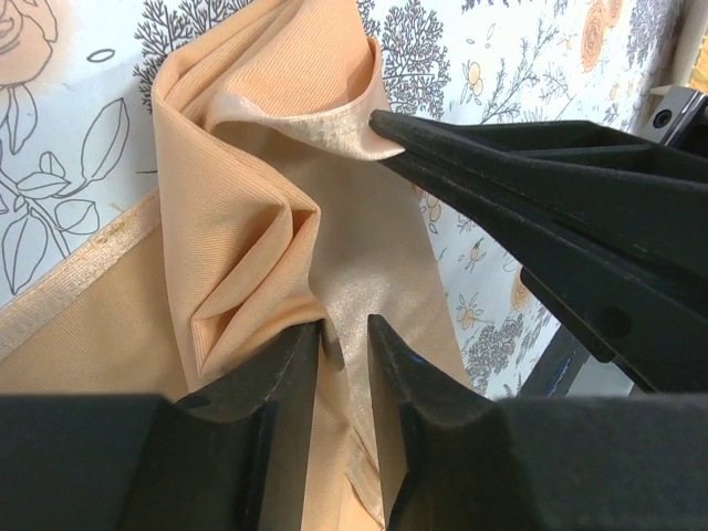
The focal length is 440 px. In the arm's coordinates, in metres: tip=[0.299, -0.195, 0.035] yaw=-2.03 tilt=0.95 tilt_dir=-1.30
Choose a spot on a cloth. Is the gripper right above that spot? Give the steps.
Cloth: at (285, 229)
Where the gripper would land: (306, 307)
Offset right in the image ≈ -0.036 m
Offset up in the image ≈ 0.040 m
Image right, in the arm's axes = (cos(yaw), sin(yaw)) = (cos(-2.03), sin(-2.03)) = (-0.443, -0.896)
Image up, in the arm's axes = (-sin(yaw), cos(yaw)) = (0.896, -0.443)
Move = offset right · image right + offset up · image up = -0.036 · (-0.443, -0.896) + 0.040 · (0.896, -0.443) = (0.052, 0.015) m
Target = tip + move = (0.299, -0.195) + (0.052, 0.015) = (0.351, -0.180) m
Distance to move = √(0.052² + 0.015²) = 0.054 m
Lined up (within 0.02 m)? 0.054 ≥ 0.02, so no
